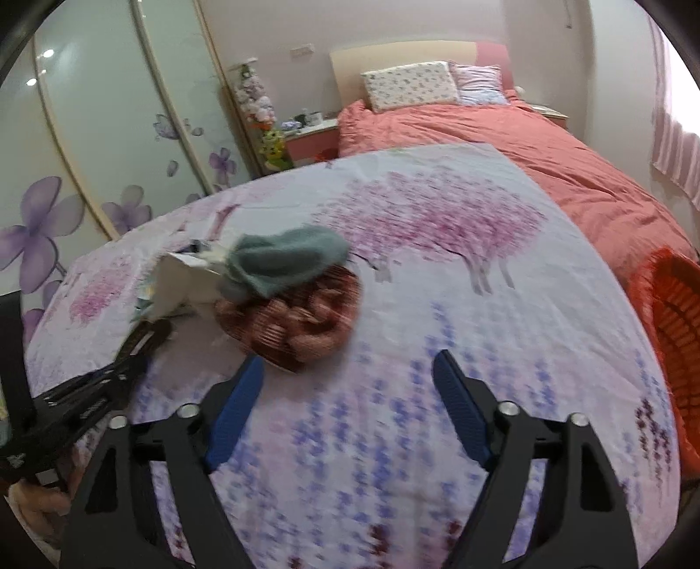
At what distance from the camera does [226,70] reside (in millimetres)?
1456

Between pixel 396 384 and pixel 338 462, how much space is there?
0.185 ft

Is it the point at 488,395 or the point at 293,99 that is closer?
the point at 488,395

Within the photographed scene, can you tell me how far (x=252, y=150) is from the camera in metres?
1.992

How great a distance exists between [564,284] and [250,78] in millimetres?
2219

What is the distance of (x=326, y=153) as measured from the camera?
1.768m

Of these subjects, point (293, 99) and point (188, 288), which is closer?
point (188, 288)

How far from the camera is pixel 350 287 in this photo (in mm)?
180

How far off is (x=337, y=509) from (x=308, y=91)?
233.6cm

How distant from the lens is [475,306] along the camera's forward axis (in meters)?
0.172

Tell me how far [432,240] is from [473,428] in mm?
181

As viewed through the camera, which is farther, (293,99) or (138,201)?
(293,99)

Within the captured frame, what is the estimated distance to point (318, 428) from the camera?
5.51 inches

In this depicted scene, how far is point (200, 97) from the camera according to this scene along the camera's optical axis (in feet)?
4.236

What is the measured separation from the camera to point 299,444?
135mm

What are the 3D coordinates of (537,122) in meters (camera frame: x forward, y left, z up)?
(1.140, -1.152, 1.008)

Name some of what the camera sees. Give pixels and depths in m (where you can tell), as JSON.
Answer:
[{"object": "coral duvet", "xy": [525, 145], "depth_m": 0.940}, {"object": "flowered sheet", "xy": [438, 307], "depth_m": 0.179}, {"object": "white paper", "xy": [184, 280], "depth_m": 0.167}, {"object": "orange plastic basket", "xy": [674, 315]}, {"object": "grey-green cloth", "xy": [285, 258], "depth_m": 0.162}]

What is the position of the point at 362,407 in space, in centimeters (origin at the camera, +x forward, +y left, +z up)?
(14.4, -0.7, -7.0)
